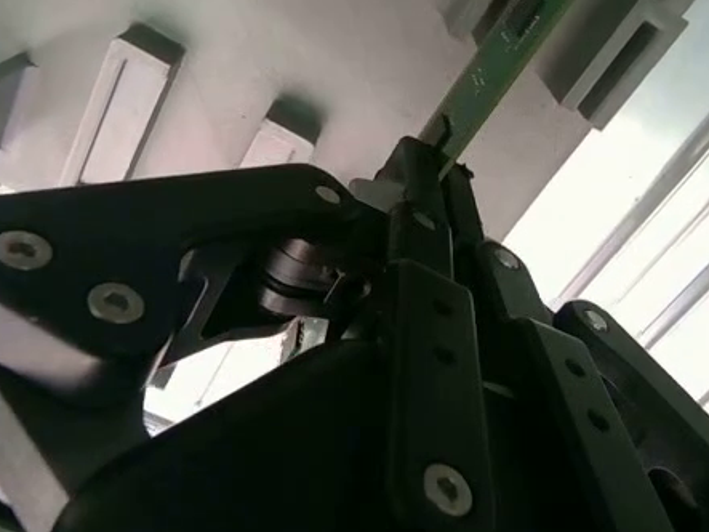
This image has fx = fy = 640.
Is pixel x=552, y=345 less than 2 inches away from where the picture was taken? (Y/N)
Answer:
N
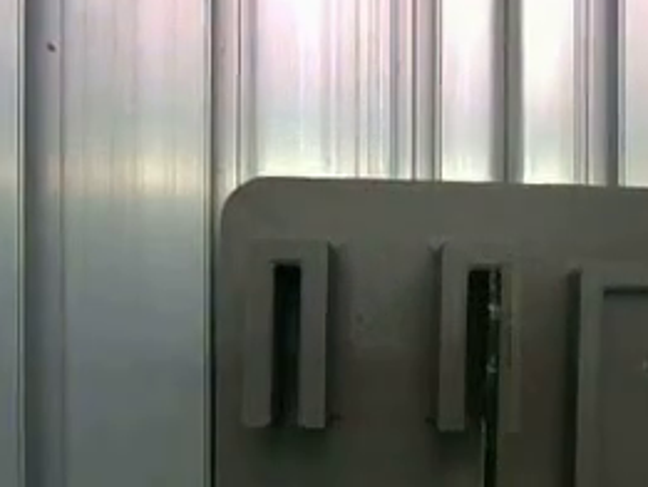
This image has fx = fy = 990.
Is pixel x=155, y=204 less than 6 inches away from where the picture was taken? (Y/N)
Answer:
N
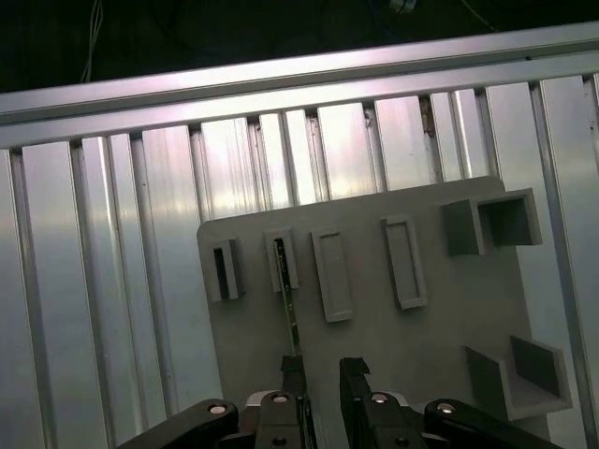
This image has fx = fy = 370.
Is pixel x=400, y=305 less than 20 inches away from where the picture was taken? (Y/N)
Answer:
Y
